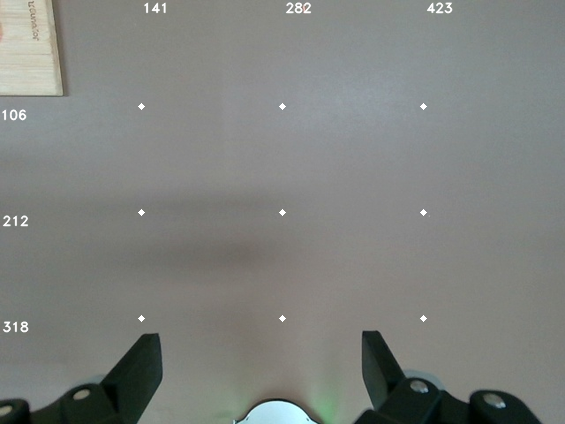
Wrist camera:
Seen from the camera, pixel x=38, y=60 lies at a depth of 57.3 cm.
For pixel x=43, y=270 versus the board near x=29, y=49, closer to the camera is the board near x=29, y=49.
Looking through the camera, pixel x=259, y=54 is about 56.5 cm away.
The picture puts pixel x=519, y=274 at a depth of 63.5 cm.
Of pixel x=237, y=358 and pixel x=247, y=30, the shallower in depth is pixel x=247, y=30.
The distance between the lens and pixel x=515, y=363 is 67.6 cm.
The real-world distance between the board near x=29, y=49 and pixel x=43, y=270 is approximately 40.0 cm.
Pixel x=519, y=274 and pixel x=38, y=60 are 93.8 cm apart.
